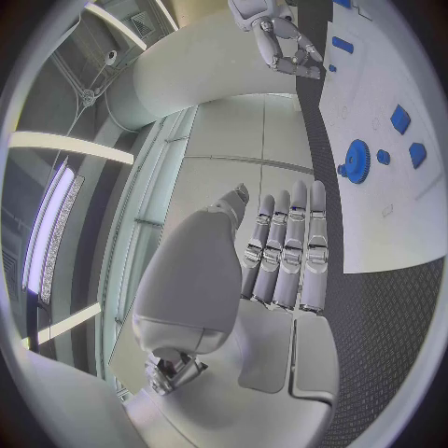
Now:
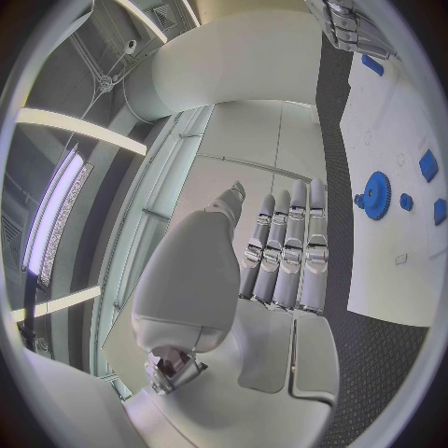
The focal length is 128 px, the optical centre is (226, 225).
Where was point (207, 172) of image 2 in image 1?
[196, 172]
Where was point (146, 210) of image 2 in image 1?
[138, 220]
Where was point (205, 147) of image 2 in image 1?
[192, 148]
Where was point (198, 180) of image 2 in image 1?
[187, 182]
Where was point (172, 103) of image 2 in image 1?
[155, 109]
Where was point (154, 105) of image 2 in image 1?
[138, 113]
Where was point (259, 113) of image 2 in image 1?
[242, 108]
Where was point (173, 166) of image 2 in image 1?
[161, 172]
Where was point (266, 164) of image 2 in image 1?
[253, 157]
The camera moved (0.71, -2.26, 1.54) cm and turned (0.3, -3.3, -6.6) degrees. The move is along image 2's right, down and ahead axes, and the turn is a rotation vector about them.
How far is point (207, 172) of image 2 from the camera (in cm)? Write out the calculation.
In image 1: (196, 172)
Lens distortion: too large to triangulate
Depth by eye ≈ 136.5 cm
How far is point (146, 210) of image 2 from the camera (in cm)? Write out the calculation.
In image 1: (138, 220)
Lens distortion: too large to triangulate
Depth by eye ≈ 182.6 cm
